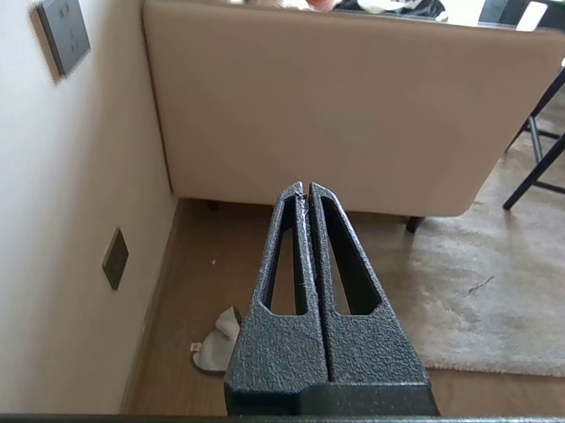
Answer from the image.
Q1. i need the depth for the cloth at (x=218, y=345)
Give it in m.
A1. Around 0.902 metres

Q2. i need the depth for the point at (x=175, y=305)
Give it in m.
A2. Around 1.014 metres

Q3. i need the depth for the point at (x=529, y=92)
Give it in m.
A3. Around 0.825 metres

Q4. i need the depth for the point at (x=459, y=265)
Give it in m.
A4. Around 1.184 metres

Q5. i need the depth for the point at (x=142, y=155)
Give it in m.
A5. Around 0.783 metres

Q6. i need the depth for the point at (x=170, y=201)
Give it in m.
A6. Around 1.053 metres

